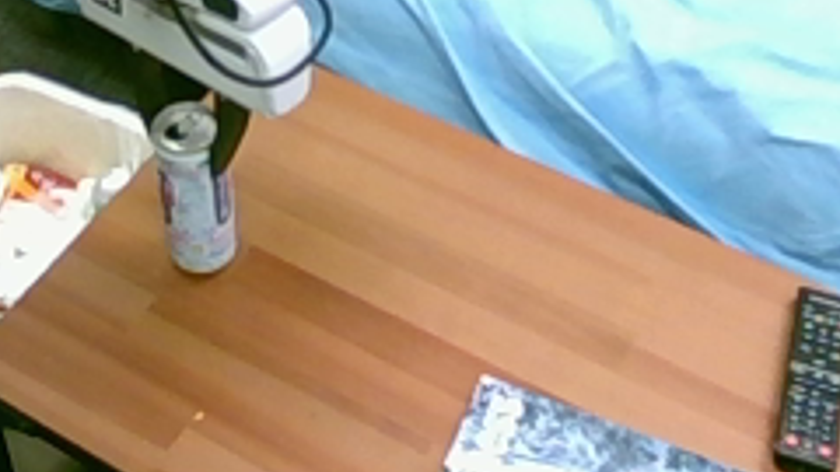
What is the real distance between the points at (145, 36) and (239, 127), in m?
0.096
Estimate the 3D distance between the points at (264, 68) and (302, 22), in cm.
4.1
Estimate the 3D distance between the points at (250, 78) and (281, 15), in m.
0.052
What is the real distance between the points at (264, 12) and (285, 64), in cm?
4.5
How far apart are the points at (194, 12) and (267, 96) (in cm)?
7.9
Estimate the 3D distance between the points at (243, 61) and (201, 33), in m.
0.040
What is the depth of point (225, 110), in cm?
99.7
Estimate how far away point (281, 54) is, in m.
0.920
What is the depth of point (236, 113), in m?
0.993
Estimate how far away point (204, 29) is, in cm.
95.9
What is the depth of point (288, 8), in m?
0.926
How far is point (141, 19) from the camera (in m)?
1.001
